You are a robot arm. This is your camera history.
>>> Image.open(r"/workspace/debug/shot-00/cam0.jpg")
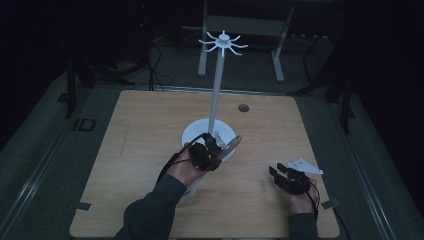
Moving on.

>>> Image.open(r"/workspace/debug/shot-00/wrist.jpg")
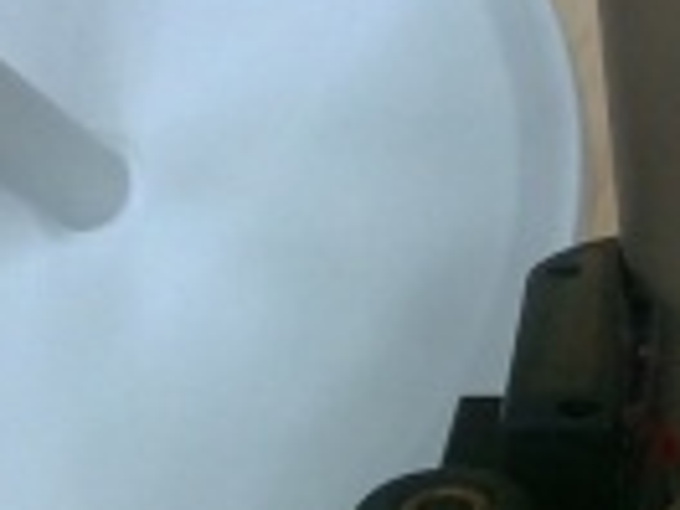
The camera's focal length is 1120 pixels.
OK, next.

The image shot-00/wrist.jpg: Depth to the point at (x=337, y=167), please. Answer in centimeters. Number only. 24.1
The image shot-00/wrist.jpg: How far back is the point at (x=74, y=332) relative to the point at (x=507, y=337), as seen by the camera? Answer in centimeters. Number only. 3.3
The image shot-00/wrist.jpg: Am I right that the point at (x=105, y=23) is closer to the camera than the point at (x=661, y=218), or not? No.
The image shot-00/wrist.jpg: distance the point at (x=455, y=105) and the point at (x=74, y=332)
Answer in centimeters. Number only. 9.2
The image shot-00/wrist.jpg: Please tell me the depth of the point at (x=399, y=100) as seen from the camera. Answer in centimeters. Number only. 24.1
